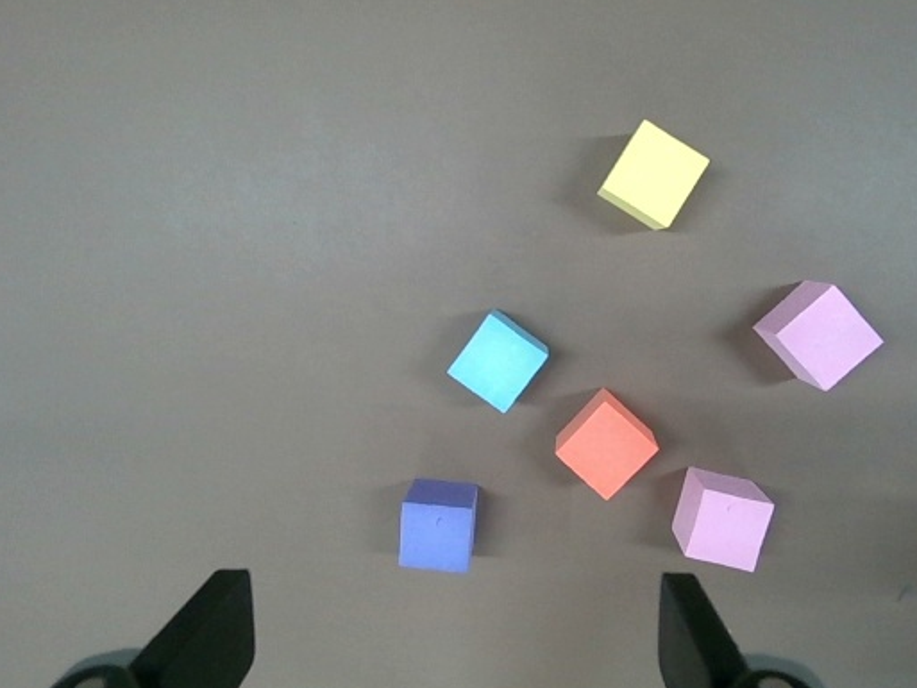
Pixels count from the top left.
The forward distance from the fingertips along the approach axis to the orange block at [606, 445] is 404 millimeters.
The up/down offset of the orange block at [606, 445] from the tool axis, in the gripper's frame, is 52 millimeters down.
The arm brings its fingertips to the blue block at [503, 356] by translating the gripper 13 millimeters right, 22 millimeters up and 406 millimeters forward.
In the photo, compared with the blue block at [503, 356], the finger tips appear lower.
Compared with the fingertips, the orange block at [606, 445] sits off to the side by 98 millimeters right.
